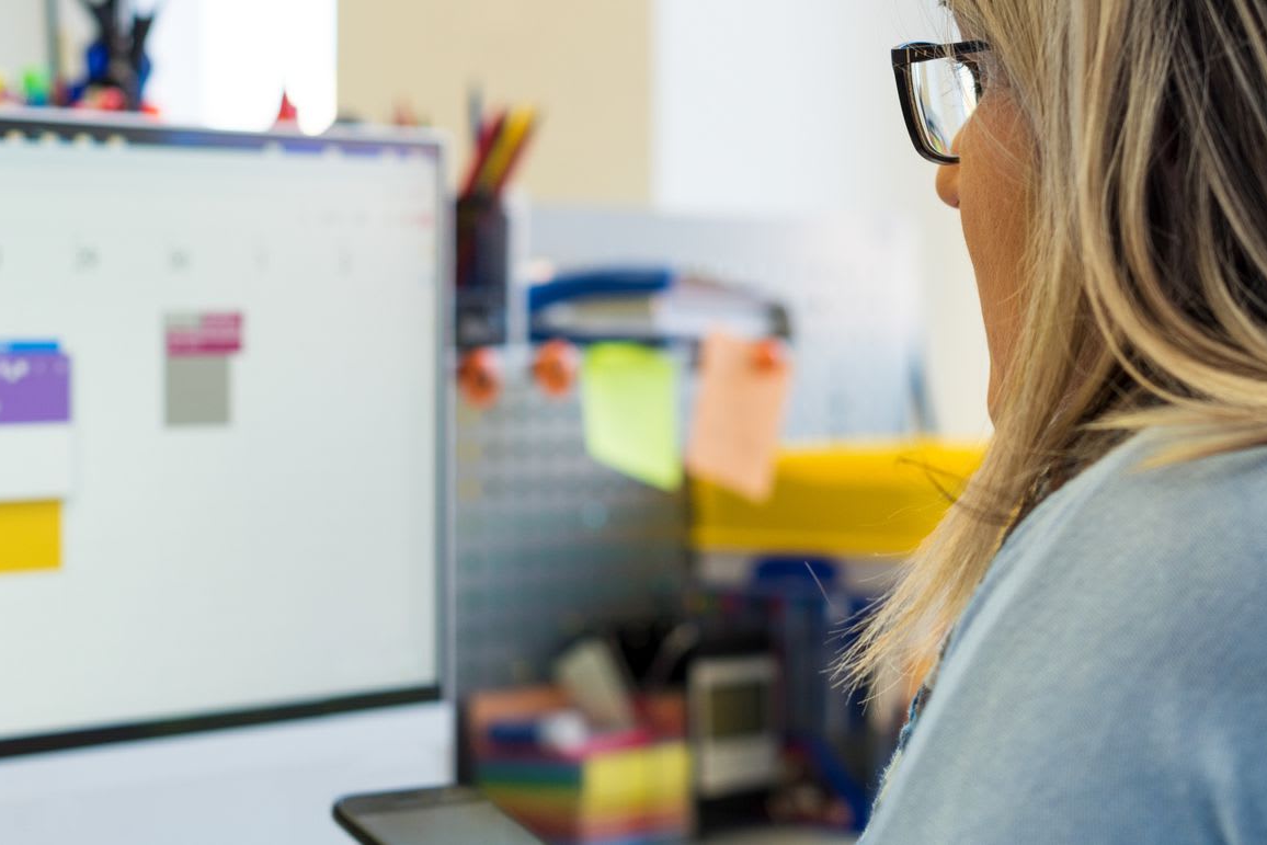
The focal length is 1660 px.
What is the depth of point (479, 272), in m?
1.11
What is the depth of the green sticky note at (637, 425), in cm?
117.5
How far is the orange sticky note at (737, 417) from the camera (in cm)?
120.1
